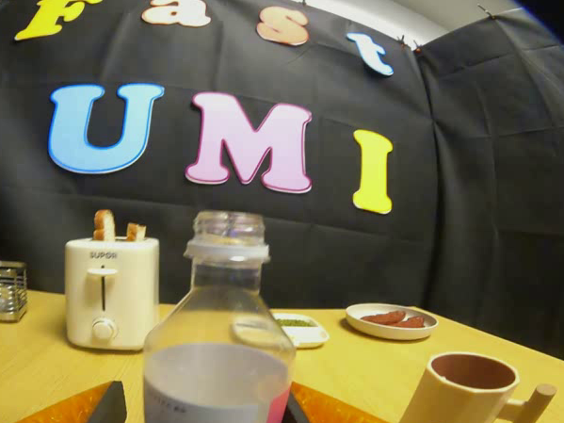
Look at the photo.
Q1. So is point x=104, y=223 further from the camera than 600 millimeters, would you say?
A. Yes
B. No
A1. B.

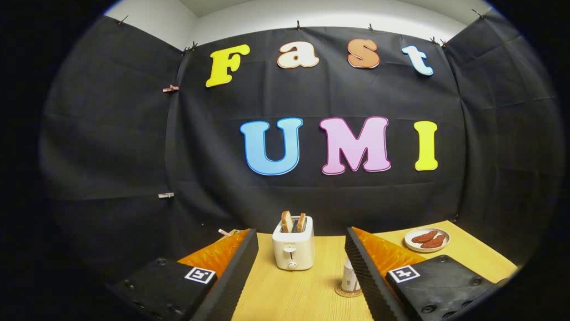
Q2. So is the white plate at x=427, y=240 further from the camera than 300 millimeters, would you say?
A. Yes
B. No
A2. A.

